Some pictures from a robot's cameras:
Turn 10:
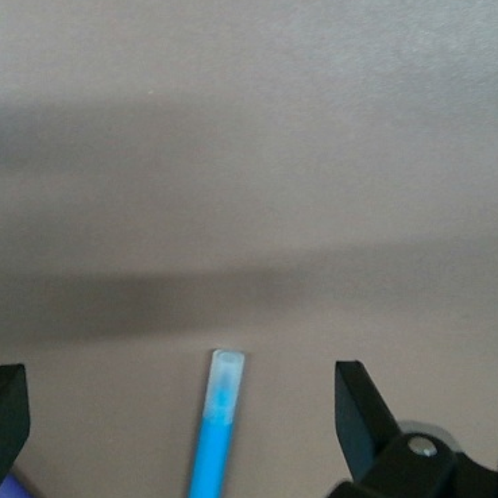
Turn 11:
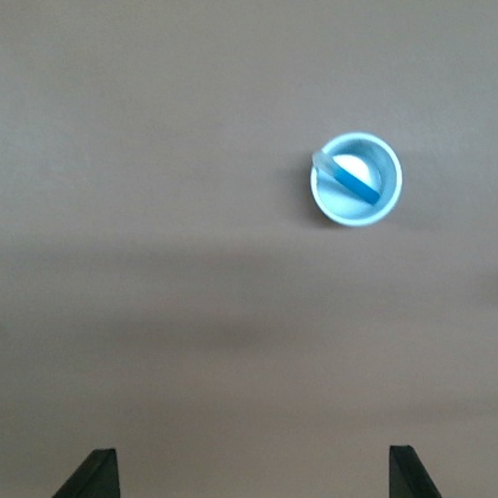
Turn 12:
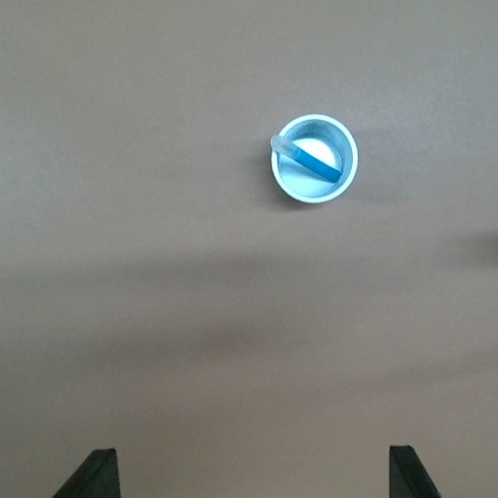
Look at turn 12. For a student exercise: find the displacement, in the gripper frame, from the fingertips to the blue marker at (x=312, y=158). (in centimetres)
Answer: 4.6 cm right, then 16.4 cm up, then 38.4 cm forward.
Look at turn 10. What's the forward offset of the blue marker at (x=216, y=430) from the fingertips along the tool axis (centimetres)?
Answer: Roughly 8.9 cm.
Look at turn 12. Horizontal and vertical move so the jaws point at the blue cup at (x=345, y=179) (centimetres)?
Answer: 7.9 cm right, then 13.6 cm up.
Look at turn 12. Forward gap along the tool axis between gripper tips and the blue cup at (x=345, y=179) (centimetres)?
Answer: Roughly 34.4 cm.
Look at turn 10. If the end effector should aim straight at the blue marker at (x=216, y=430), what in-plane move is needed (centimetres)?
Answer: 1.2 cm right, then 7.5 cm down.
